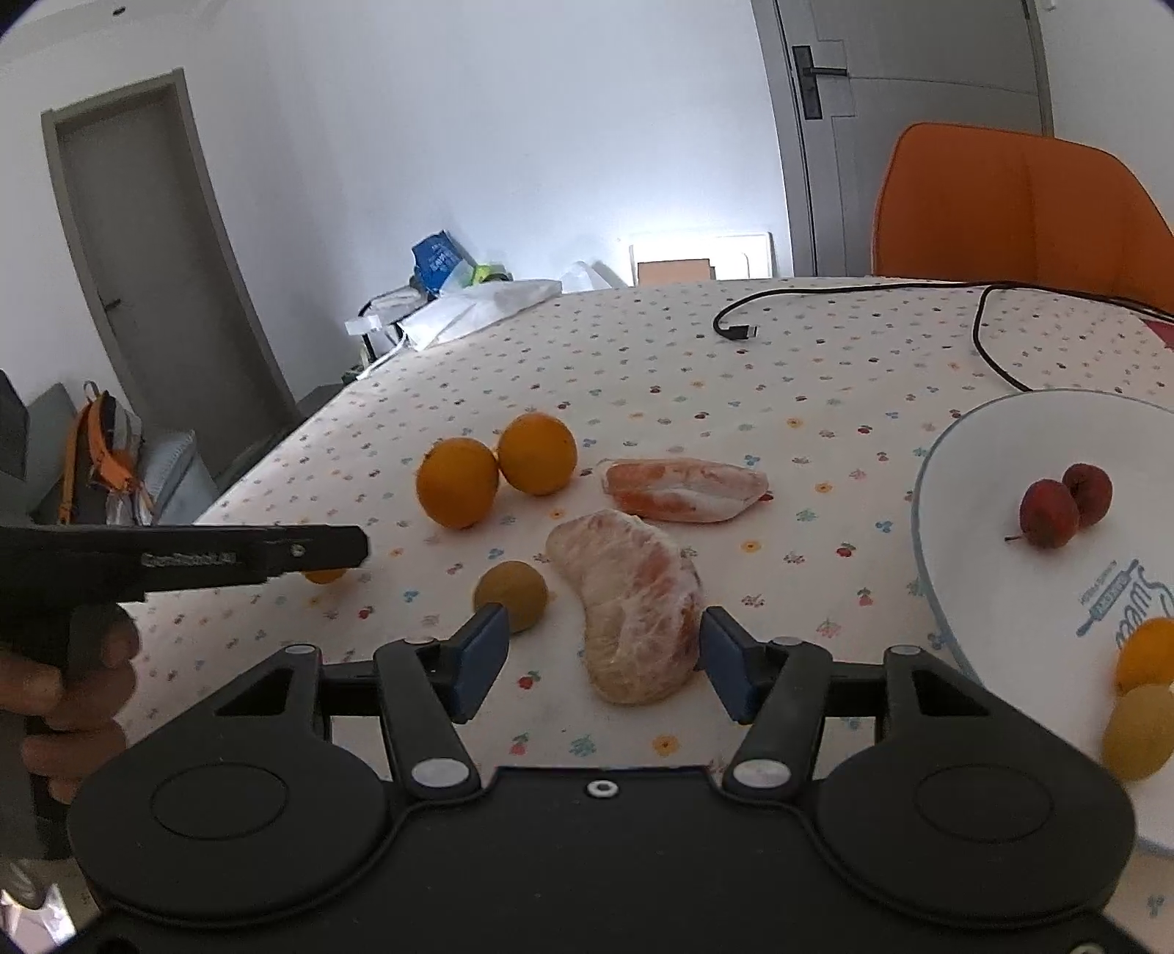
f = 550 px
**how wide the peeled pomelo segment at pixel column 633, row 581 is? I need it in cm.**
about 3.9 cm

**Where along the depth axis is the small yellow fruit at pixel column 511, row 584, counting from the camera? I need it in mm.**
about 188 mm

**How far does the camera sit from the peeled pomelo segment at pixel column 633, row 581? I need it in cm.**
about 17.7 cm

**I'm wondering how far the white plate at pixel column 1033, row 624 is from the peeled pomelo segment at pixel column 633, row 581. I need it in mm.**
about 139 mm

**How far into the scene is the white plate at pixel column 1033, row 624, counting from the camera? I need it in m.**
about 0.134 m

